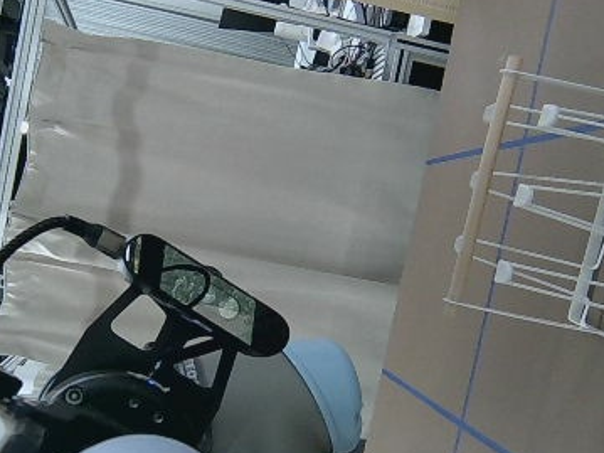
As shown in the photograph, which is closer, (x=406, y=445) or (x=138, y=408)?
(x=138, y=408)

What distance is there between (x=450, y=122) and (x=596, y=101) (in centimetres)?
48.3

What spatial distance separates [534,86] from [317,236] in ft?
3.237

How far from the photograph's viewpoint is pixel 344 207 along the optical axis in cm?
205.0

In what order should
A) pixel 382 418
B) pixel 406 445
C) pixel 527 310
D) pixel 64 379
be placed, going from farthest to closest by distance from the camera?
pixel 382 418, pixel 406 445, pixel 527 310, pixel 64 379

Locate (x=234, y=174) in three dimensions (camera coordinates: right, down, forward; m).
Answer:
(-0.173, -0.133, 1.996)

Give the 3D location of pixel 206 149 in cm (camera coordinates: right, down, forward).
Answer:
(-24.5, -19.7, 198.3)

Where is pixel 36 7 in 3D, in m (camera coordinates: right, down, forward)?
(-0.655, -0.539, 1.904)

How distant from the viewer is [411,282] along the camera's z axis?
144.0cm

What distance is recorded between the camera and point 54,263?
1882 millimetres

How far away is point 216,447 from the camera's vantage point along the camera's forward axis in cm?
46.1

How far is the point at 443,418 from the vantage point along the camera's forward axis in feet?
3.846

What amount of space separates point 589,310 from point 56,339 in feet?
4.553

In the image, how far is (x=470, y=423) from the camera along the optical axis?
1081 millimetres

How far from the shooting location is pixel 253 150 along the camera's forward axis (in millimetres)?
2006

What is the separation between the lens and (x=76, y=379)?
0.335 metres

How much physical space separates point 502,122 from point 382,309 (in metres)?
1.295

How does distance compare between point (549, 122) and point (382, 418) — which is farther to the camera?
point (382, 418)

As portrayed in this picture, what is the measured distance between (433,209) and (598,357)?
0.615 metres

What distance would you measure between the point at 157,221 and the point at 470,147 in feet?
3.013

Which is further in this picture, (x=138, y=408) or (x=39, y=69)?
(x=39, y=69)

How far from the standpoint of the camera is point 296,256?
6.656 feet

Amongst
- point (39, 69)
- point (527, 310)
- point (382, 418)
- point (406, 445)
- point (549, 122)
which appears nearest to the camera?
point (549, 122)
